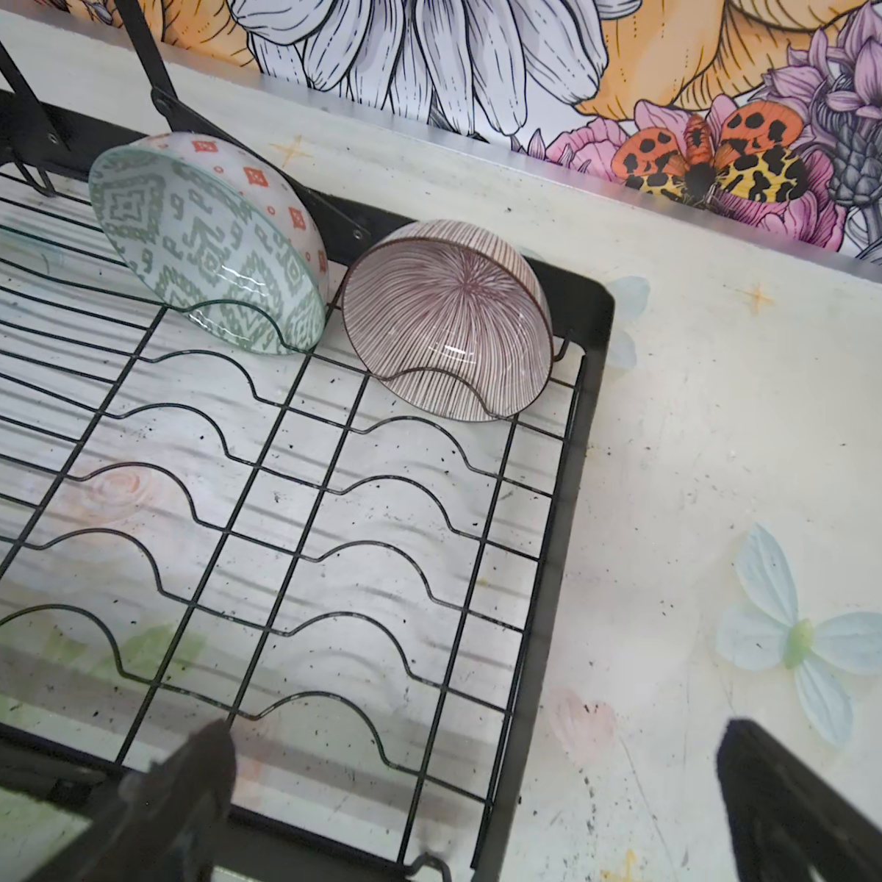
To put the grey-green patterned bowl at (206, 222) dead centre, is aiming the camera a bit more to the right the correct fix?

no

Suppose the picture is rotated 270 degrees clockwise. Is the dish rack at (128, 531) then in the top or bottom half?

bottom

